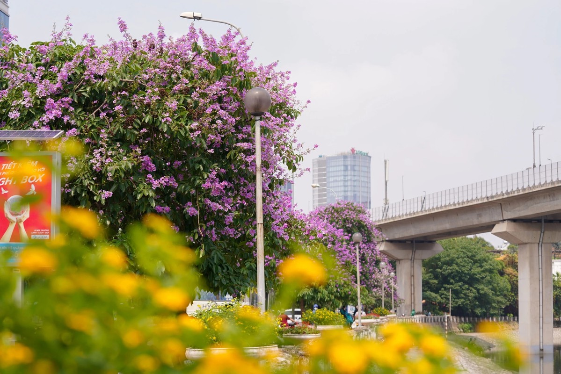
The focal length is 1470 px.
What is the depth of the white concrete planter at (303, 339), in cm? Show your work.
Edge pixels: (282, 336), (320, 336)
Physical span ~ 17.0 cm
Apparent span = 320 - 282 = 38 px
Depth = focal length * physical span / apparent span = 1470 * 17.0 / 38 = 657.6 cm
